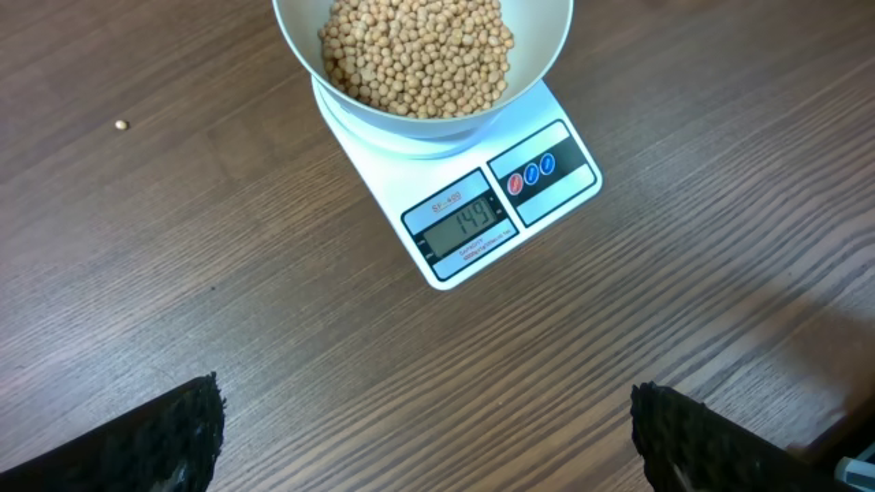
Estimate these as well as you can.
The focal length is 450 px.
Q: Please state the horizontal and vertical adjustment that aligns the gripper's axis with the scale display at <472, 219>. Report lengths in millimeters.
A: 24 millimeters right, 48 millimeters down
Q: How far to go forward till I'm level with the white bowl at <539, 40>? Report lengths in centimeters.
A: About 23.0 centimeters
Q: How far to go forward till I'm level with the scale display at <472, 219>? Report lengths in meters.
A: About 0.220 meters
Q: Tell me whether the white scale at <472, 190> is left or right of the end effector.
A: Right
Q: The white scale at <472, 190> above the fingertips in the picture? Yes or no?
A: Yes
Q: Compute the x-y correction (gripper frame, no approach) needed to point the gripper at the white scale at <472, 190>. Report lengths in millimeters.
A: 24 millimeters right, 30 millimeters down
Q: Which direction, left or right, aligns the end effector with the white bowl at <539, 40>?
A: Right
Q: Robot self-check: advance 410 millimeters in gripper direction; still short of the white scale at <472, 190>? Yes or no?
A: No
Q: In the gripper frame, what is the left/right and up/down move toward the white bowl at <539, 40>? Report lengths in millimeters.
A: 62 millimeters right, 67 millimeters up
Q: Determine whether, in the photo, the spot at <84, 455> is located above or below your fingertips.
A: Below
